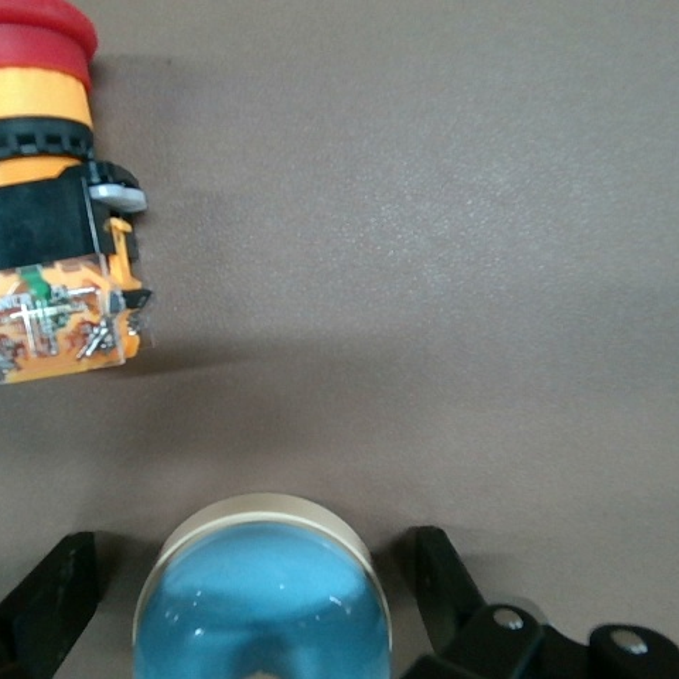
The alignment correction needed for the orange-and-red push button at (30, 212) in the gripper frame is 4.1 centimeters left and 9.1 centimeters up.
